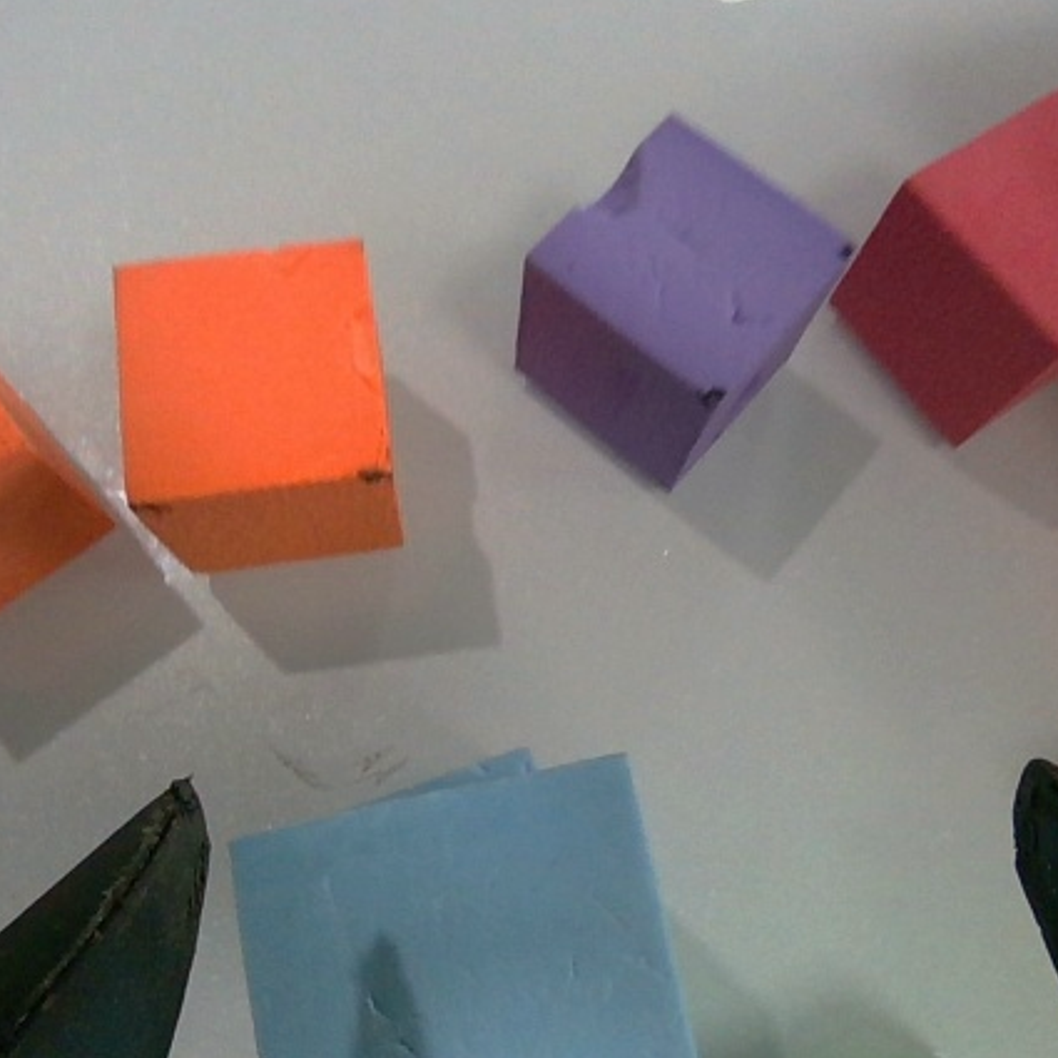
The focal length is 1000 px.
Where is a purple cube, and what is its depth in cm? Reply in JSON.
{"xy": [668, 299], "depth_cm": 22.9}
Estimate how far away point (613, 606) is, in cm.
27.1
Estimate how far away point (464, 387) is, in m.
0.285
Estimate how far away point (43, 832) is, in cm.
24.9
